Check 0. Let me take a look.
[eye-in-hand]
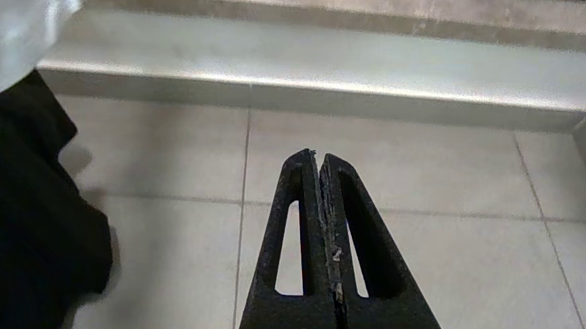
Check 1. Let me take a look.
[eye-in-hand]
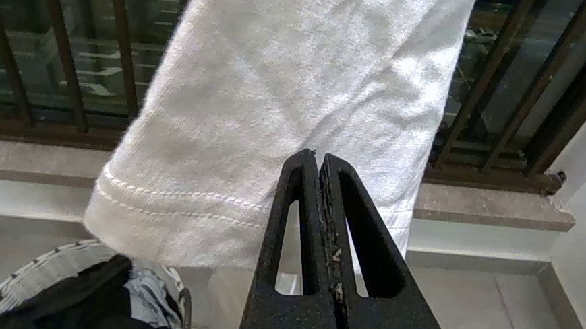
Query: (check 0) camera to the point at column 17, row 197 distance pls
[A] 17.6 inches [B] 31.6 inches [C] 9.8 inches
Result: A
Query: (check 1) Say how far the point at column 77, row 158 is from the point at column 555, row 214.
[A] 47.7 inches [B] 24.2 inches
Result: A
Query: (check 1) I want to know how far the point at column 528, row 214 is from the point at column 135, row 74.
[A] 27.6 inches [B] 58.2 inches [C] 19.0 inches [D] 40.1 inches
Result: D
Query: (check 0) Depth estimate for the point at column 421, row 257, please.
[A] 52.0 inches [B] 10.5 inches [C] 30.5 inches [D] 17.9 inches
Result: C
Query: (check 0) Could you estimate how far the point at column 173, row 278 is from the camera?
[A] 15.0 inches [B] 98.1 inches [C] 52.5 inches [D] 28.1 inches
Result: D
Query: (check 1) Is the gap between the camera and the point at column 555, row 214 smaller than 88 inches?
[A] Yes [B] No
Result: A
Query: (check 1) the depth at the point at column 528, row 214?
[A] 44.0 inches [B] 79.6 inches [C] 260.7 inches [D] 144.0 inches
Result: A
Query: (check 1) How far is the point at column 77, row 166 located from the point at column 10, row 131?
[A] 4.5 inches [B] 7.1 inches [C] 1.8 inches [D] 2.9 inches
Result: B
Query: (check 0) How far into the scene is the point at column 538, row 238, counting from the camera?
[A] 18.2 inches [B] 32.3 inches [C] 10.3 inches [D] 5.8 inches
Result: B
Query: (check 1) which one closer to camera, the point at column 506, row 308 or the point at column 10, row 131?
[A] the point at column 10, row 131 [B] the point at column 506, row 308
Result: A
